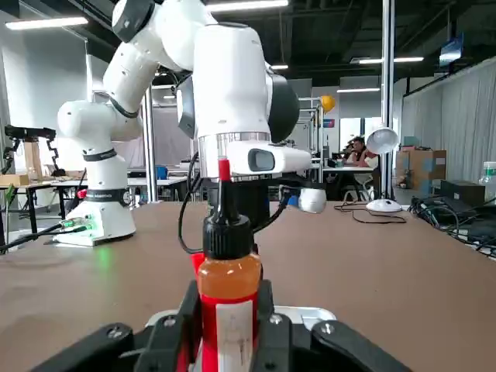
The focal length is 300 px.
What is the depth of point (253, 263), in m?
0.128
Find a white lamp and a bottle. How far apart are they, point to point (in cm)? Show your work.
White lamp: pixel (383, 139), depth ≈ 113.1 cm
Bottle: pixel (229, 269), depth ≈ 12.2 cm
Gap across the image ≈ 55.7 cm
Depth gap = 113.1 - 12.2 = 100.9 cm
Total distance = sqrt(gap across the image^2 + depth gap^2) = sqrt(55.7^2 + 100.9^2) = 115.3 cm
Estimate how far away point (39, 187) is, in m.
2.789
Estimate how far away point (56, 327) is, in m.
0.442
